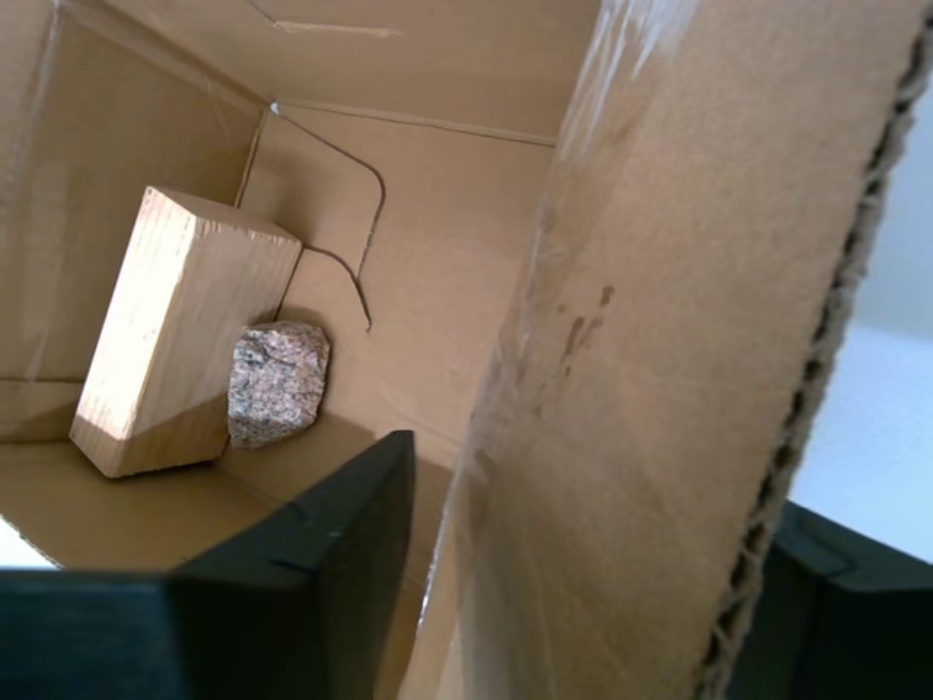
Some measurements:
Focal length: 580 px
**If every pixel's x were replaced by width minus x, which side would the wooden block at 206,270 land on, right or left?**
right

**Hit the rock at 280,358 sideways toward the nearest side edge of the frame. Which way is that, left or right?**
left

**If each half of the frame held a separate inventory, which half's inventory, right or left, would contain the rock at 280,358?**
left

